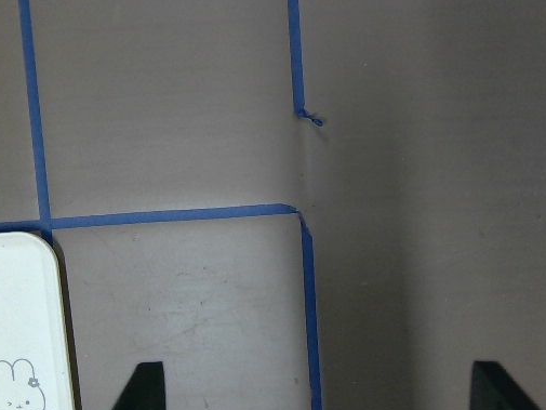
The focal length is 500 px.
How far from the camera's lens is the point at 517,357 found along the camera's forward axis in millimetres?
470

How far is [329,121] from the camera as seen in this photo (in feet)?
1.482

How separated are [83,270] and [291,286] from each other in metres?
0.194

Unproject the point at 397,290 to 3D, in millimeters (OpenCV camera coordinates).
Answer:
(116, 79, 467)

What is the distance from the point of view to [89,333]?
0.481 meters

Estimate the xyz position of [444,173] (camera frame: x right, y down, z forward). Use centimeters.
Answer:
(15.7, -2.9, 45.3)

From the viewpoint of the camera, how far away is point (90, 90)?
0.456 meters

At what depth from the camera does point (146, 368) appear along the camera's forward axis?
0.461ft

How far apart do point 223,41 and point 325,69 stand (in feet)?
0.313

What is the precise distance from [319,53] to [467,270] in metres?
0.241

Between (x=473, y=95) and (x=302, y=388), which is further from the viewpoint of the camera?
(x=302, y=388)

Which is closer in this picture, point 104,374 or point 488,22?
point 488,22

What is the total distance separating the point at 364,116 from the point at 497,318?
22.6 centimetres

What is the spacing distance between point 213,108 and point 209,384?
0.259 meters

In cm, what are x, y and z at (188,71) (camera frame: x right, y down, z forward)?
(-7.6, -12.0, 45.1)

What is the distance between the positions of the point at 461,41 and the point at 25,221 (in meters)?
0.430

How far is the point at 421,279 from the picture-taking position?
46.5 centimetres

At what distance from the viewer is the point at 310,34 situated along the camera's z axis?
1.455 feet

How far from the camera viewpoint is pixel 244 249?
0.467 m

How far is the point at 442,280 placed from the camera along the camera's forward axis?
1.523ft
